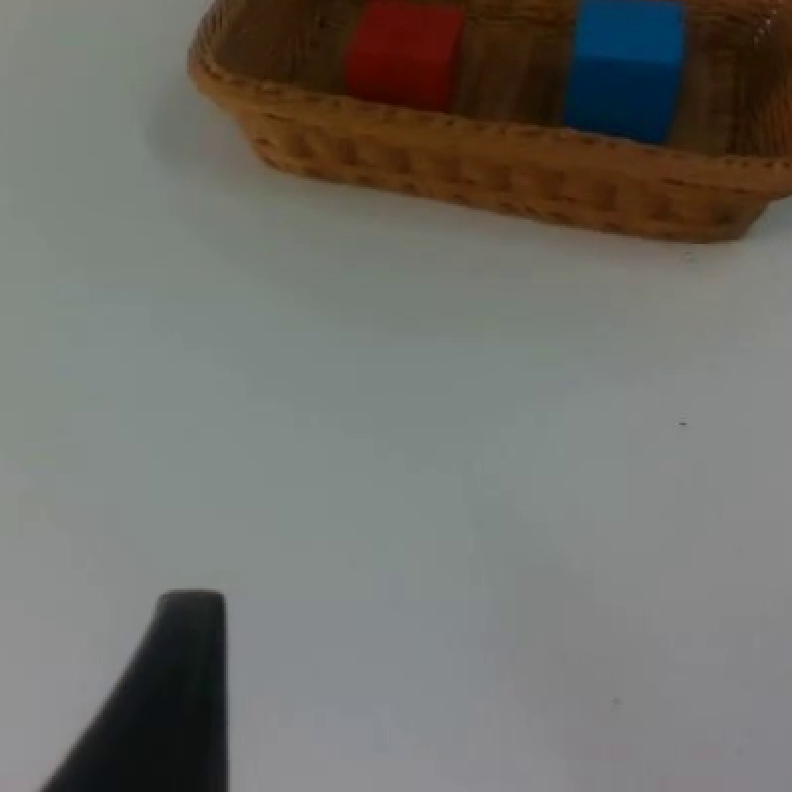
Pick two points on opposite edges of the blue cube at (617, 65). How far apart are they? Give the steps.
True size ≈ 4.8 cm
Edges: (573, 59), (679, 74)
Size in pixels = √((679 - 573)² + (74 - 59)²) = 107 px
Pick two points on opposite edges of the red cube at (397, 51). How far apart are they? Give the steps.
True size ≈ 5.2 cm
Edges: (350, 44), (458, 60)
Size in pixels = √((458 - 350)² + (60 - 44)²) = 109 px
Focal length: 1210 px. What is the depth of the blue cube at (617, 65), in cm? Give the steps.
Depth = focal length × true size / size in pixels = 1210 × 4.8 / 107 = 54.3 cm
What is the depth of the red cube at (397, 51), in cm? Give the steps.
Depth = focal length × true size / size in pixels = 1210 × 5.2 / 109 = 57.7 cm
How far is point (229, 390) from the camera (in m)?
0.525
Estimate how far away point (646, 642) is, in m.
0.439
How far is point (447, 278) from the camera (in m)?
0.564
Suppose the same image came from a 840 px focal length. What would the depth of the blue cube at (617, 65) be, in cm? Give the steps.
Depth = focal length × true size / size in pixels = 840 × 4.8 / 107 = 37.7 cm
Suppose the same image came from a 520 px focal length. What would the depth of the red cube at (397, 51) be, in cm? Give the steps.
Depth = focal length × true size / size in pixels = 520 × 5.2 / 109 = 24.8 cm
